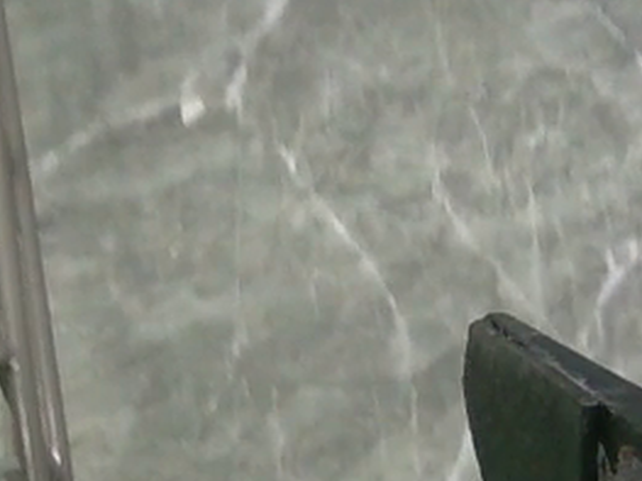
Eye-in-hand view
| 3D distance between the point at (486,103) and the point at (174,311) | 128 mm. |
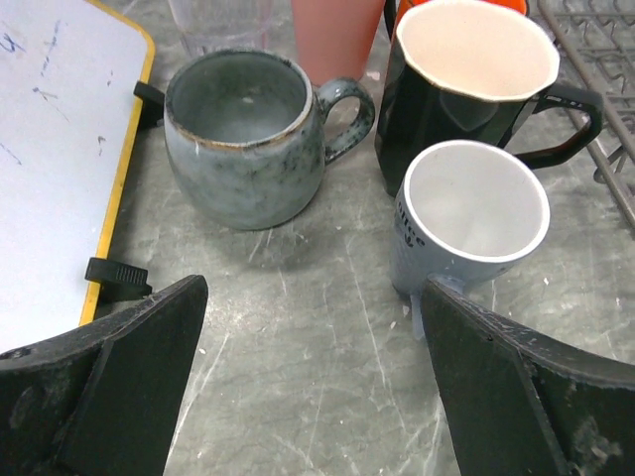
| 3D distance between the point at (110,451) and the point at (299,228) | 198 mm. |
